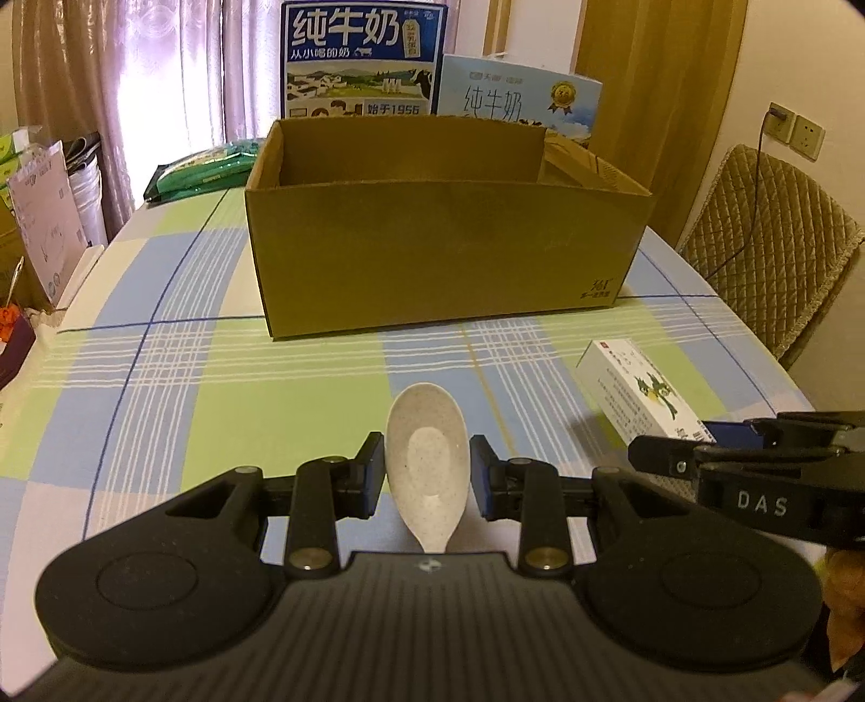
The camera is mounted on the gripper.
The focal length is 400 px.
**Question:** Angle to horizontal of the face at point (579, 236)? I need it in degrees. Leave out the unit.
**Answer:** 90

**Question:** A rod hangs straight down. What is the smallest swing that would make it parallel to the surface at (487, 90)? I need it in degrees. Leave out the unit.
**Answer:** 1

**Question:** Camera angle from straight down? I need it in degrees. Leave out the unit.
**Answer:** 45

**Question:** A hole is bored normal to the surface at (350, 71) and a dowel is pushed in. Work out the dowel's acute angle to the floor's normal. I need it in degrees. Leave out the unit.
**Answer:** 90

